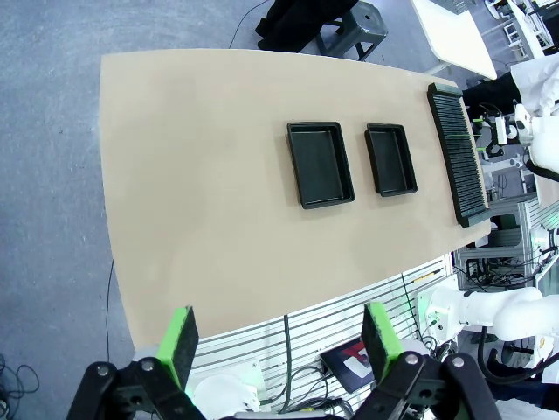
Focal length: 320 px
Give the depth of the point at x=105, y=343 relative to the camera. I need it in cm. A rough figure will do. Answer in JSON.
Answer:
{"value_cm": 120}
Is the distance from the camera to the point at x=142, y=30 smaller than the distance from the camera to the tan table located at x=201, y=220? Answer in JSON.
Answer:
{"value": false}
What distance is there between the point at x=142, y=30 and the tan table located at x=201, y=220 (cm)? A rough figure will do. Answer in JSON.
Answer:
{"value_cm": 139}
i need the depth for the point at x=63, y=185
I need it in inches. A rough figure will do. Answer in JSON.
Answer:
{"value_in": 46}
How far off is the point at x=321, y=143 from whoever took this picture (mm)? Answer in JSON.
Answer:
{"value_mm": 716}
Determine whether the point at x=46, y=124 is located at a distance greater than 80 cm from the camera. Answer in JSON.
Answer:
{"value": true}
